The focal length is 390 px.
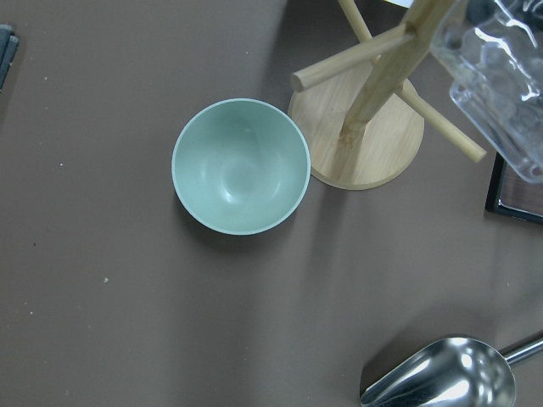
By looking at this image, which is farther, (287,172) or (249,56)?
(249,56)

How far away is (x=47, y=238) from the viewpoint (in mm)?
432

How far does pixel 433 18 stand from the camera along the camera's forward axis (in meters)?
0.203

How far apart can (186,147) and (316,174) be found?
14.2cm

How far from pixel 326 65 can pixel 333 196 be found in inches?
9.99

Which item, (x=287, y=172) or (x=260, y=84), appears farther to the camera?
(x=260, y=84)

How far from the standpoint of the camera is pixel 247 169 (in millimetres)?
428

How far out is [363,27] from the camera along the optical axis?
294 millimetres

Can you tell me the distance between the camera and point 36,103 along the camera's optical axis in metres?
0.445

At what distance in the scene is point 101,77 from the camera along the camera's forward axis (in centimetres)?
44.7

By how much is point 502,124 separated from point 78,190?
1.347 feet

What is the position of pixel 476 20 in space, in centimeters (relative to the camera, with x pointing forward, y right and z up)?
(16.1, 8.4, 7.5)

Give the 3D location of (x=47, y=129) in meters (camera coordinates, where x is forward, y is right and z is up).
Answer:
(0.442, -0.255, 0.082)

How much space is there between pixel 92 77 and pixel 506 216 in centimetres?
49.0

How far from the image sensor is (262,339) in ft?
1.385

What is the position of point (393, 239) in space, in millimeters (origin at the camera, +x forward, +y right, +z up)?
(431, 132, -41)

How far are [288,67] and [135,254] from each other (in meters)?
0.272

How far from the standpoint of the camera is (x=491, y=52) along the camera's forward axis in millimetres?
167

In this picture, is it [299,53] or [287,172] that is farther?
[299,53]

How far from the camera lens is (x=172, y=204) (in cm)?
43.5

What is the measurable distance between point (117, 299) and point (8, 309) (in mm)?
119
